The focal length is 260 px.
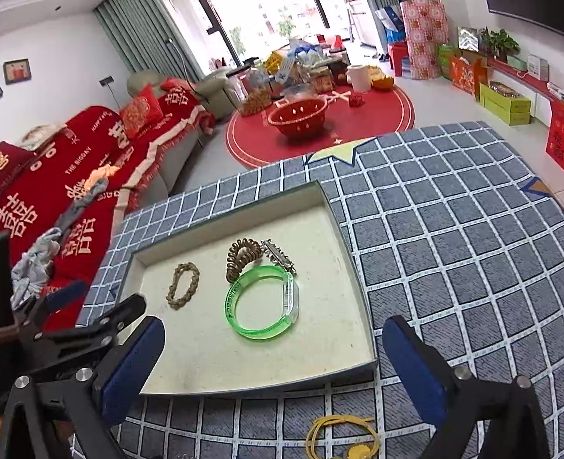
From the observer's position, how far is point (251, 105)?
100.5 cm

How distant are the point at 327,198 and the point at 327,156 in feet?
0.485

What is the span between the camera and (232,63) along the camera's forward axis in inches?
150.44

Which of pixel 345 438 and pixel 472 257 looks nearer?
pixel 345 438

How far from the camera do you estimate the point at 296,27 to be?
3409mm

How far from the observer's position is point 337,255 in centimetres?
25.7

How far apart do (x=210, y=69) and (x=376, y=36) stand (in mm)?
2508

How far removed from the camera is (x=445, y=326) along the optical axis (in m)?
0.170

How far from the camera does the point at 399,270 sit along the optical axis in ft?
0.727

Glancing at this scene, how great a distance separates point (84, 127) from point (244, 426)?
224.0cm

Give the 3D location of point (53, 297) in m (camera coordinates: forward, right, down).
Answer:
(0.178, -0.230, 0.065)

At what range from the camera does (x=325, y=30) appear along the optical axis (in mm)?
3448

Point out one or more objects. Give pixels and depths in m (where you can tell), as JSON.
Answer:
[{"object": "yellow charm", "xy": [341, 442], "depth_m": 0.138}, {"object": "tabletop", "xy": [469, 261], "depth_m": 0.197}, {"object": "braided tan rope bracelet", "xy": [183, 286]}, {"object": "brown coiled spiral hair tie", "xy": [242, 259]}, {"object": "silver metal hair clip", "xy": [278, 256], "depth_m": 0.275}, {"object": "translucent green plastic bangle", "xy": [263, 303]}]

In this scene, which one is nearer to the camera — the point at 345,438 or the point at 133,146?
the point at 345,438

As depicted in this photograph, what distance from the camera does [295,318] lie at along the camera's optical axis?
0.222 metres

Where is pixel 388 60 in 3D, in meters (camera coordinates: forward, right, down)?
(2.446, 1.293, -2.042)

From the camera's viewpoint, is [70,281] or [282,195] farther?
[70,281]

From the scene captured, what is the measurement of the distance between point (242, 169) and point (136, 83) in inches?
64.71
